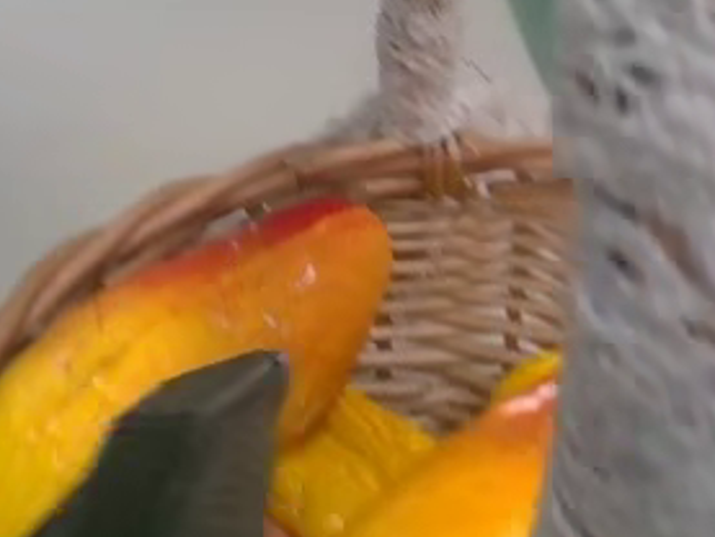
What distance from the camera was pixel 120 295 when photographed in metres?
0.21

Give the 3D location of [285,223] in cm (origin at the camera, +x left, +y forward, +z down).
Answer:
(1.6, 23.4, -1.0)

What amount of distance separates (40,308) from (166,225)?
35 mm

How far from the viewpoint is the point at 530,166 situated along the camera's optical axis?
0.829 feet

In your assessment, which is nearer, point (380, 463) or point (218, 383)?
point (218, 383)

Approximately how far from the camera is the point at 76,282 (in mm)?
230

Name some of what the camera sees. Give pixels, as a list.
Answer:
- handle (664, 200)

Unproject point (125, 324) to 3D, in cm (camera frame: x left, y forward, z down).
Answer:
(4.4, 20.3, 1.1)

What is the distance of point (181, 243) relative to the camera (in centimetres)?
24.5

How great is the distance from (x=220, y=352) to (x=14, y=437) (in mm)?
42

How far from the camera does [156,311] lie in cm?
20.6

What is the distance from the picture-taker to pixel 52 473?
0.586 ft

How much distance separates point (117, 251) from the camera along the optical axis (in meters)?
0.24

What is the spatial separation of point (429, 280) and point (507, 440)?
7.2 cm

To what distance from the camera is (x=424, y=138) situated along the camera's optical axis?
249 millimetres

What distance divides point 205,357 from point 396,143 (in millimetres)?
78
